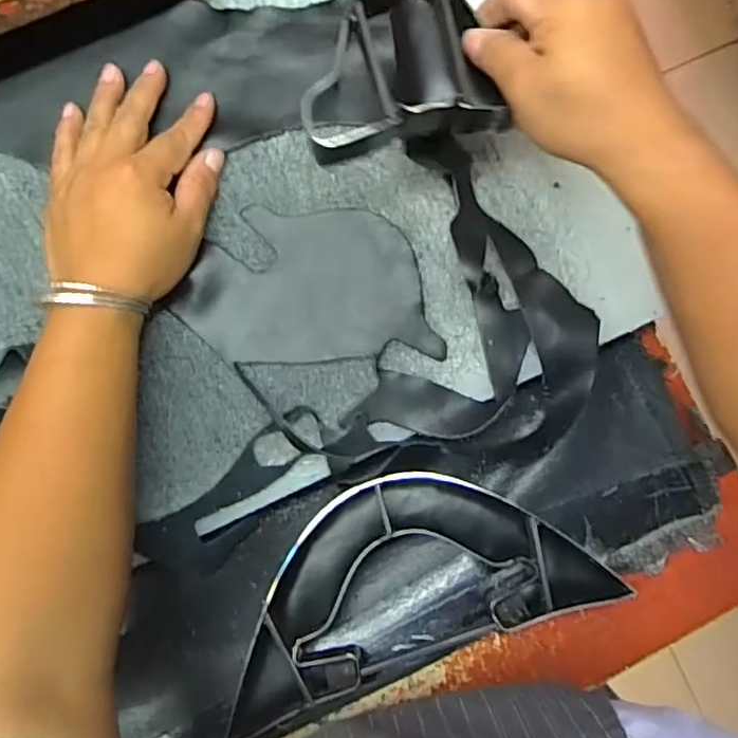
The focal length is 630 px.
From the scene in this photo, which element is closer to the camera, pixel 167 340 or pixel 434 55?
pixel 434 55

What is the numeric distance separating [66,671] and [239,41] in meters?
0.383

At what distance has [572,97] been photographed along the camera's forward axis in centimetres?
29.1

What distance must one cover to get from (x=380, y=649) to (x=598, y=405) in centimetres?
23.0

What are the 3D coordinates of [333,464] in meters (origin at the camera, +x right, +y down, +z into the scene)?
(-0.023, 0.062, 0.411)

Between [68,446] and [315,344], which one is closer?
[68,446]

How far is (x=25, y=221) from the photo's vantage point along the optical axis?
1.349ft

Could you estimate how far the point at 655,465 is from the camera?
17.56 inches

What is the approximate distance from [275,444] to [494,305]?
0.564 feet

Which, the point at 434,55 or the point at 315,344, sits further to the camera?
the point at 315,344

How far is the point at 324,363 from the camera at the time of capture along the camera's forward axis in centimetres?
41.8

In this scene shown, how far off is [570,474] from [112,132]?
378mm

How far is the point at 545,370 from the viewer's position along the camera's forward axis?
0.423 m

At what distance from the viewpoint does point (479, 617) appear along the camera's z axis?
1.414 ft

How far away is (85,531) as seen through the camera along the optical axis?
323 millimetres

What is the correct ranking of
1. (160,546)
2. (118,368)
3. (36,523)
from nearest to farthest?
(36,523)
(118,368)
(160,546)

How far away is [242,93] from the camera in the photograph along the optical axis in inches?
16.51

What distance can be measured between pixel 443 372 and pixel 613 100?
197mm

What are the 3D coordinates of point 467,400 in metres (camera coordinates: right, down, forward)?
(0.067, 0.021, 0.422)

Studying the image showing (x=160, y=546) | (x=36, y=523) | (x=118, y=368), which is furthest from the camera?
(x=160, y=546)

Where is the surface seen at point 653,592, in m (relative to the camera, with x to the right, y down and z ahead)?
(0.203, 0.159, 0.443)

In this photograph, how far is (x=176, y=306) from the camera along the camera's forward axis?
414 mm
